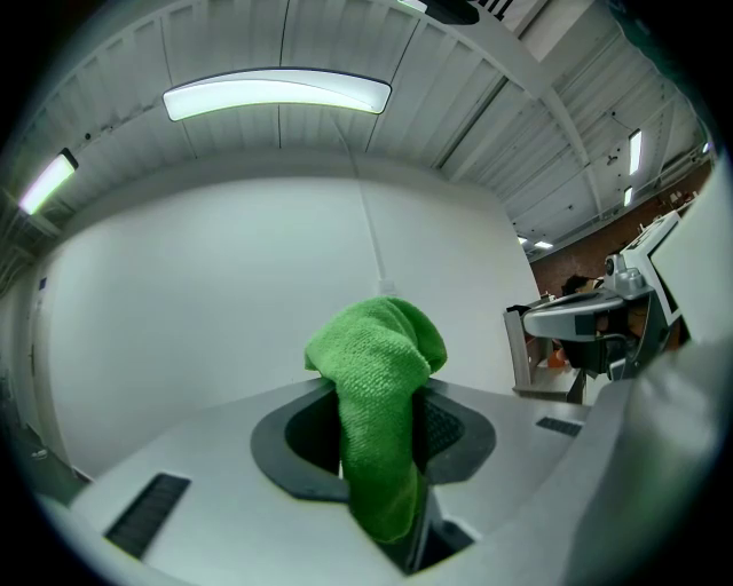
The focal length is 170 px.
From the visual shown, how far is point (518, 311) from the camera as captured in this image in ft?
3.305

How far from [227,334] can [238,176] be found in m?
0.933

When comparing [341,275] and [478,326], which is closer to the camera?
[341,275]

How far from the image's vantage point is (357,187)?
1.036 meters

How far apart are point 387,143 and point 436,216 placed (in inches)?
29.34

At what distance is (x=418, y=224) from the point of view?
109.2 centimetres

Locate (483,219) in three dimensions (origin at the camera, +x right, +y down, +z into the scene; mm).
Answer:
(1122, -699, 1408)

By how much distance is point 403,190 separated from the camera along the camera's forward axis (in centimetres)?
116.3

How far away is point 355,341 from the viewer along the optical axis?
9.0 centimetres

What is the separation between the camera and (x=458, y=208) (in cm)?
131.1

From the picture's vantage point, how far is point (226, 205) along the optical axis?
2.393 feet

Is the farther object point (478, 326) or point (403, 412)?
point (478, 326)

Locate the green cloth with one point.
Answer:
[377, 389]

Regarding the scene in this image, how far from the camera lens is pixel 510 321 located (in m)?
1.066

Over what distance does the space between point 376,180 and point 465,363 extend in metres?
1.350

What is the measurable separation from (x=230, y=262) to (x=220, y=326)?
294mm

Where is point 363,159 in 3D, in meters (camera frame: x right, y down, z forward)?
(-0.028, -1.034, 1.159)

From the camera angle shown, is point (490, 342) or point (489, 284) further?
point (489, 284)
